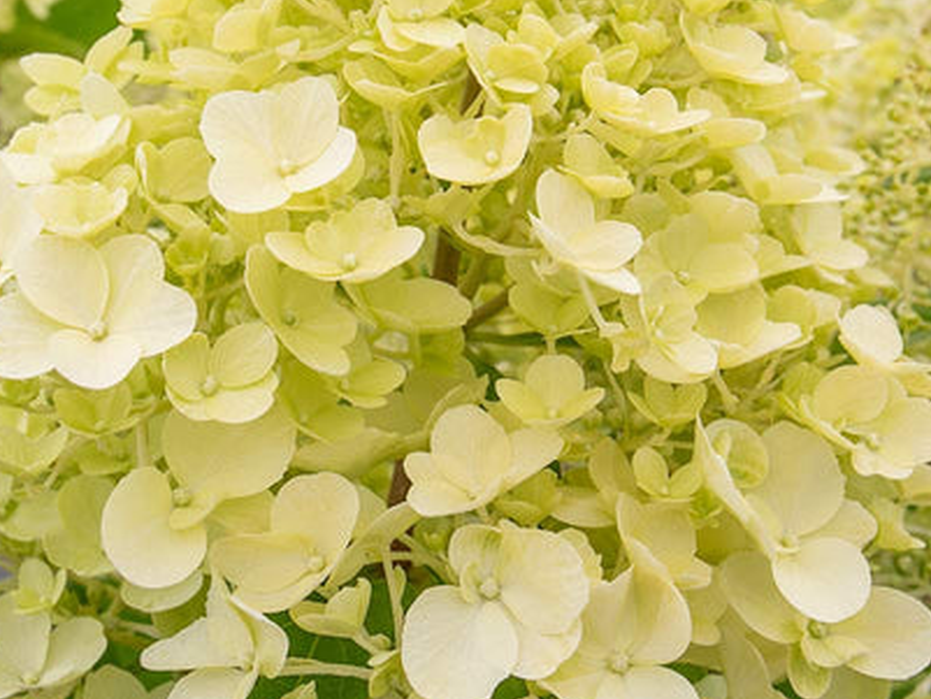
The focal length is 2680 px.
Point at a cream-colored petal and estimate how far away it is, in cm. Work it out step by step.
Position in the image: (149, 532)
Endpoints: (124, 477), (175, 584)
Size in the image = sqrt((175 - 124)^2 + (584 - 477)^2) = 119 px
Real size: about 1.6 cm
Distance = focal length * real size / size in the image = 2680 * 1.6 / 119 = 36.0 cm
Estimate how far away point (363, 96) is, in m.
0.391
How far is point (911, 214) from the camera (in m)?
0.429
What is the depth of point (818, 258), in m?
0.403
